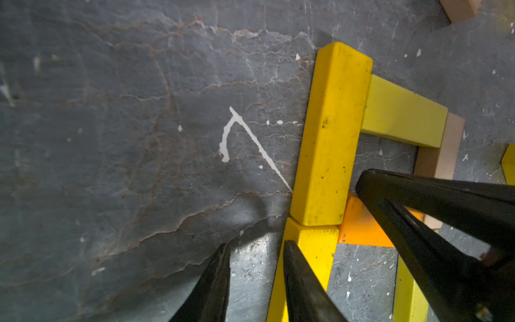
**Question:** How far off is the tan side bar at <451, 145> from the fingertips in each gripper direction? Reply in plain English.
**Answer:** Should be 15.6 cm to the right, 2.9 cm up and 6.9 cm forward.

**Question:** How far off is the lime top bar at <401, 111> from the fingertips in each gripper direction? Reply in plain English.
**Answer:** Should be 9.2 cm to the right, 5.9 cm up and 5.1 cm forward.

